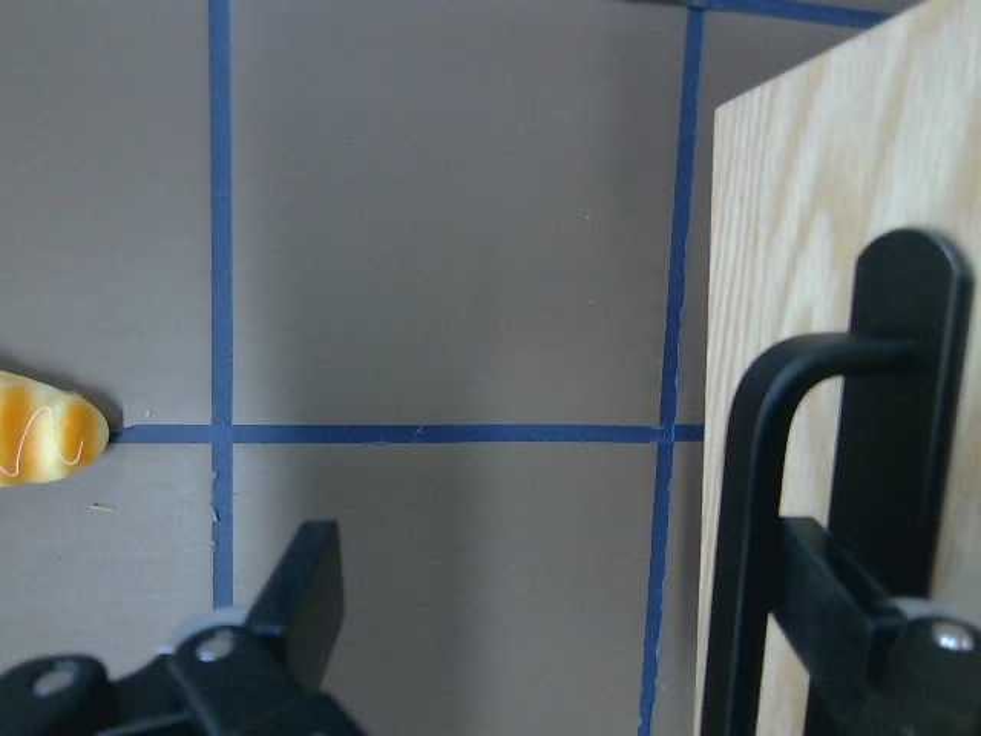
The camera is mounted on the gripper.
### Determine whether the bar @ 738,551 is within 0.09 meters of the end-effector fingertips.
yep

